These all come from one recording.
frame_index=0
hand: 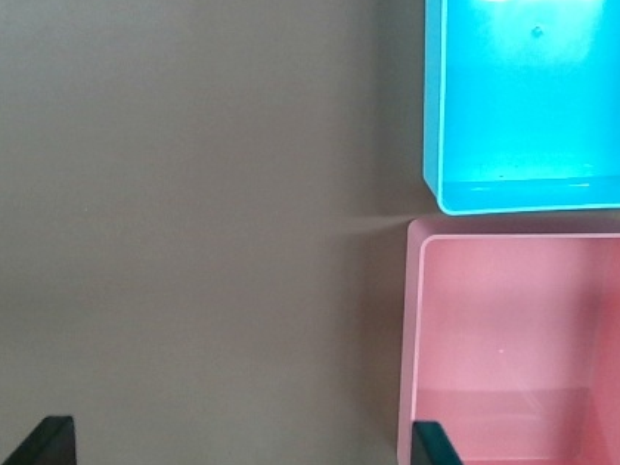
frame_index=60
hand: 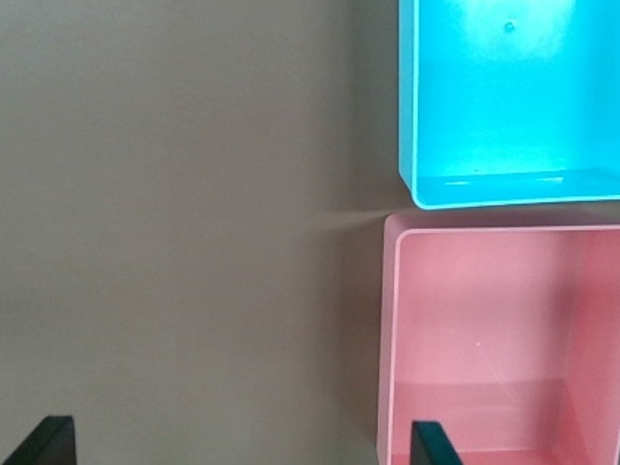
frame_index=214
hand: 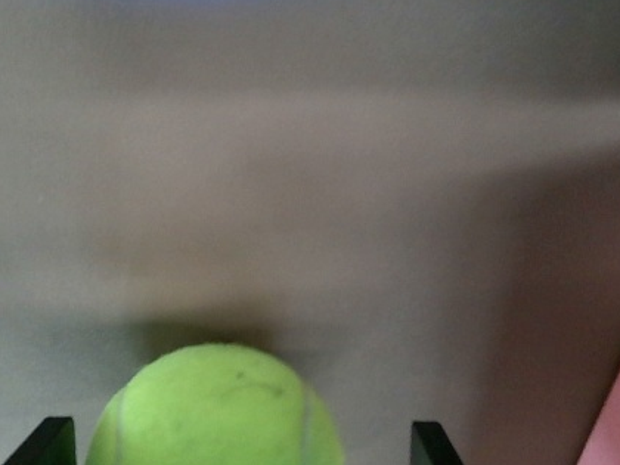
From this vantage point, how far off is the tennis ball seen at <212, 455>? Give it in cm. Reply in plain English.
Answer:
12.7 centimetres or so.
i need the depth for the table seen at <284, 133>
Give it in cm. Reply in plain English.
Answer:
Roughly 13.5 centimetres.
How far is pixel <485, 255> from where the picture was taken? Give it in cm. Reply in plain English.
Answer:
About 16.3 centimetres.
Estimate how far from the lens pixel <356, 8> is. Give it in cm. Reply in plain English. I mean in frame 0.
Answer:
Maybe 56.1 centimetres.
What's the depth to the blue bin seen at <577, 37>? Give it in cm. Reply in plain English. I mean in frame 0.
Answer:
Somewhere near 57.9 centimetres.
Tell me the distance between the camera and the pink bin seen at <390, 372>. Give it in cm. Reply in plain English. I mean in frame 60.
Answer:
Close to 56.3 centimetres.
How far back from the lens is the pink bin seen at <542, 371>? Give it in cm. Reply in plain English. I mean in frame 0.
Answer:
I'd say 66.9 centimetres.
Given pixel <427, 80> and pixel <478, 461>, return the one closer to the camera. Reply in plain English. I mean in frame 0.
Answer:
It looks like pixel <427, 80> is nearer.
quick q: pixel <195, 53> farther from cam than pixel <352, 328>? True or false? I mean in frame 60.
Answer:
false
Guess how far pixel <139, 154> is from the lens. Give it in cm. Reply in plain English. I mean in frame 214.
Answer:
It's roughly 13.3 centimetres from the lens.
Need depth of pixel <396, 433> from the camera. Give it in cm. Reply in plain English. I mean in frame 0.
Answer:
It's 68.5 centimetres away.
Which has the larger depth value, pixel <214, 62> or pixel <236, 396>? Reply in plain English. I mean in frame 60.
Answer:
Pixel <236, 396> sits farther back.
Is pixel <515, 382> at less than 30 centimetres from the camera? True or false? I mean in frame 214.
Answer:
true
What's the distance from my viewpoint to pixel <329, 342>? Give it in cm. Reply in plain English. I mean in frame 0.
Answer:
Looks like 65.2 centimetres.
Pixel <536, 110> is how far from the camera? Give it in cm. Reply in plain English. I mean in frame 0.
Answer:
Its depth is about 59.6 centimetres.
